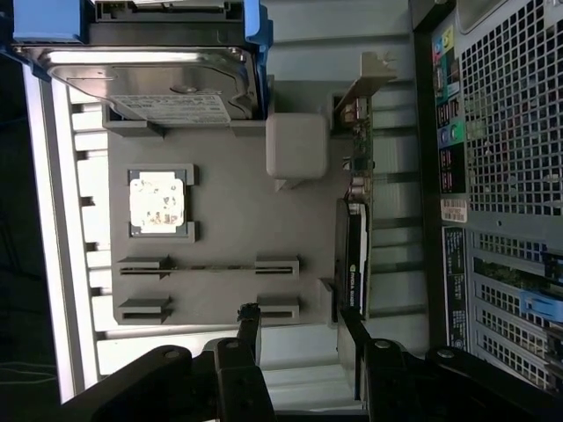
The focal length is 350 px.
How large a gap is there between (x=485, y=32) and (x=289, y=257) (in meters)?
0.206

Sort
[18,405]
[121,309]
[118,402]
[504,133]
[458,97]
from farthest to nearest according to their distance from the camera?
[18,405] > [121,309] > [458,97] > [504,133] > [118,402]

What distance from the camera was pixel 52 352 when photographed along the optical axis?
1143 millimetres

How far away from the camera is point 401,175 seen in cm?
30.2

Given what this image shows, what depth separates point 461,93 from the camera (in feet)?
0.802

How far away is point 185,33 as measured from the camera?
0.143 metres

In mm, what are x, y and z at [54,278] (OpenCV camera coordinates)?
(-198, 55, 301)

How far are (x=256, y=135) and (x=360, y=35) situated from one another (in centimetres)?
12.4

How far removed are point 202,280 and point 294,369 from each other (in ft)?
0.377

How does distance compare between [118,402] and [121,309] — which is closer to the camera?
[118,402]

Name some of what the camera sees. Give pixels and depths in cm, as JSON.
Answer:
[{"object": "grey moulded parts tray", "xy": [220, 176], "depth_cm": 29.4}, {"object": "boxy silver hard drive", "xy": [157, 88], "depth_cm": 18.1}, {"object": "square silver processor", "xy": [156, 200], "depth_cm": 27.8}, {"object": "gpu", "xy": [356, 254], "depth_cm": 22.4}, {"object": "open black computer case", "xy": [493, 176], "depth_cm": 22.0}]

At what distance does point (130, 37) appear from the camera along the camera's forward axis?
0.468 feet

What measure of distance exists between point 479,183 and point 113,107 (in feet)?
0.808

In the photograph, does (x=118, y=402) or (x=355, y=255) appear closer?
(x=118, y=402)

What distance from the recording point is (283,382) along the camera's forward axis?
30.9 cm

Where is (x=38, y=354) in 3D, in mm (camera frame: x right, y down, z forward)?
(-811, 467, 1146)

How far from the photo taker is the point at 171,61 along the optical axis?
0.149 meters

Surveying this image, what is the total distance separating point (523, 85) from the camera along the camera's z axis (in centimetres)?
18.8
